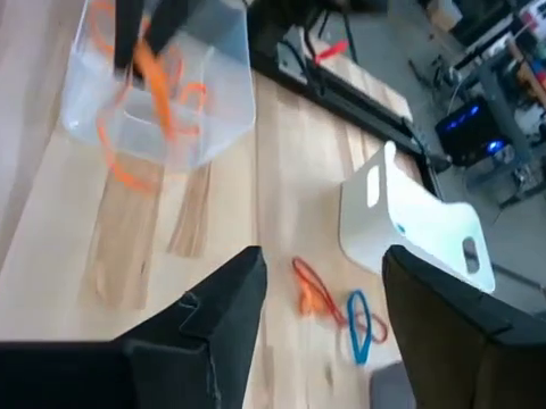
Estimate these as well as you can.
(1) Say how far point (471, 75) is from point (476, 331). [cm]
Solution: 434.4
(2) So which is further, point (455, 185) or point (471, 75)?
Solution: point (471, 75)
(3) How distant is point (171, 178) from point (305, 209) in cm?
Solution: 15.7
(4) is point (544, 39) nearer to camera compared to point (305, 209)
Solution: No
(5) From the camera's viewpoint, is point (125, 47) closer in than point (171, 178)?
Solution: Yes
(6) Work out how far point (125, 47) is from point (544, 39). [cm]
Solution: 457.5
